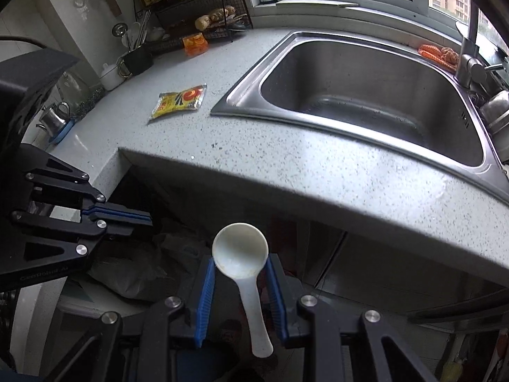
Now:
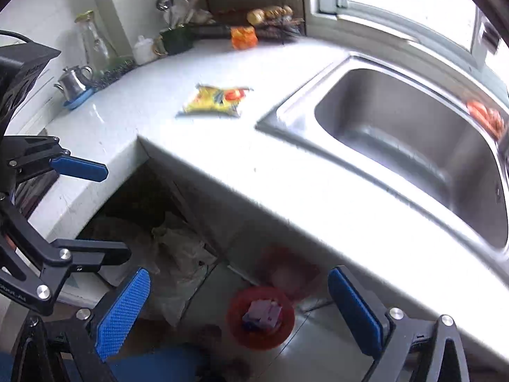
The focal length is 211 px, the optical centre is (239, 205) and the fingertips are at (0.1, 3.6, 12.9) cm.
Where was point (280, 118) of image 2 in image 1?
[230, 102]
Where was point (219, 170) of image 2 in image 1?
[191, 155]
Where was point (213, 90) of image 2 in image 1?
[174, 95]
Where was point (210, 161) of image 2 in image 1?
[178, 149]
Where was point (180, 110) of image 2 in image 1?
[149, 118]
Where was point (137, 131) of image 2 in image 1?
[118, 144]
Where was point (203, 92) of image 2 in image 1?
[165, 99]
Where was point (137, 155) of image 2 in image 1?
[121, 164]
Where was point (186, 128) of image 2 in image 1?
[157, 130]
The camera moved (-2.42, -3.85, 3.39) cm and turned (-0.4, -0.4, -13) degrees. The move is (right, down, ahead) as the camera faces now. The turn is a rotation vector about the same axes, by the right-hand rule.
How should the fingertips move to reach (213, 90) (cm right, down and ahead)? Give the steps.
In image 1: (174, 95)
Lens distortion: too large to triangulate
Depth: about 26.5 cm
Right of the camera: about -3.7 cm
Down from the camera: about -16.3 cm
From the fingertips = (right, down, depth) - fingertips = (-3.7, -16.3, 26.5) - (0.1, 3.6, 12.9) = (-3.8, -19.9, 13.6) cm
Between the fingers? no
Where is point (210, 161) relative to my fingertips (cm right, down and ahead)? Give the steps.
In image 1: (178, 149)
Lens distortion: too large to triangulate
Depth: about 19.9 cm
Right of the camera: about -2.8 cm
Down from the camera: about -4.3 cm
From the fingertips = (right, down, depth) - fingertips = (-2.8, -4.3, 19.9) - (0.1, 3.6, 12.9) = (-2.9, -7.9, 7.0) cm
Between the fingers? no
